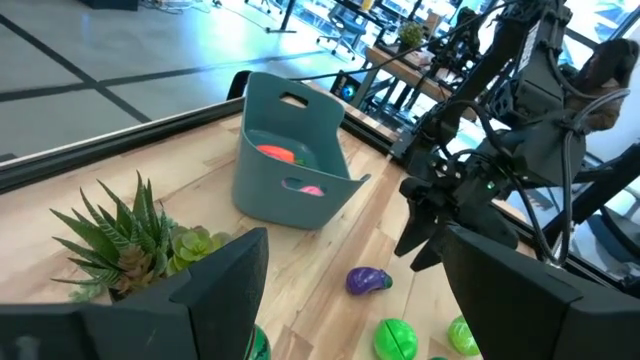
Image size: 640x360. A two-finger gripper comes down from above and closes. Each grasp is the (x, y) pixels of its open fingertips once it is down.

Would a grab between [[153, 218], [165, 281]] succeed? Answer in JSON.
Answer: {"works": true}

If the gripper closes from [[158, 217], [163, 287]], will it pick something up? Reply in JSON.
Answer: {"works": true}

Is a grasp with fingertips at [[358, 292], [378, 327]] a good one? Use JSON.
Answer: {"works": false, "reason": "finger_hits_object"}

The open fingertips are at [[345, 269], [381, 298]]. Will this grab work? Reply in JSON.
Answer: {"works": true}

